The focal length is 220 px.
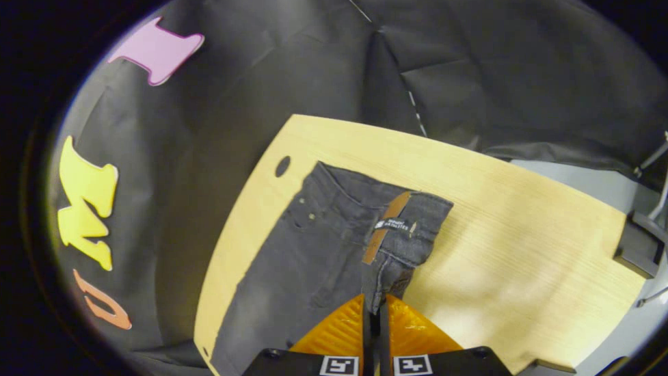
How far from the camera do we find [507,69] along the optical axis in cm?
39.5

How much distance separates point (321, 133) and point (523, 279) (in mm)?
411

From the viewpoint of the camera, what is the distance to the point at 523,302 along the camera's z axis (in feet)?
0.344

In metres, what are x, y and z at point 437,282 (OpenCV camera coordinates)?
(0.093, 0.099, 0.169)

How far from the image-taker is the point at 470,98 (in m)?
0.587

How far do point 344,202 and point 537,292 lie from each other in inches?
9.82

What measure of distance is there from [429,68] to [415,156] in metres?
0.565

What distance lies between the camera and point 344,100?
60.3cm

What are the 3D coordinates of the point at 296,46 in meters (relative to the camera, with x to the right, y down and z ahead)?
(-0.124, -0.435, 0.477)

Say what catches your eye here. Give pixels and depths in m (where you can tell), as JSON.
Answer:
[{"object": "dark bracket", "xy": [639, 248]}, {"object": "table", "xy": [516, 227], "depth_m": 0.141}, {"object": "jeans", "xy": [318, 255], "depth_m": 0.275}, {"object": "waistband", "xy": [407, 224]}]

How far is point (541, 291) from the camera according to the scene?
0.098 m

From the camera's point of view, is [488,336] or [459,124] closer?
[488,336]

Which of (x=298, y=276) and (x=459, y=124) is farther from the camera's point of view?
(x=459, y=124)

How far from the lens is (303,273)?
0.277m

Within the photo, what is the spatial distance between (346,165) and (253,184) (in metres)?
0.314

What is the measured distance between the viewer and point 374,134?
314mm

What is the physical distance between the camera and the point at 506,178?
0.165 meters

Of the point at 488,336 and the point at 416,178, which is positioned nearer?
the point at 488,336
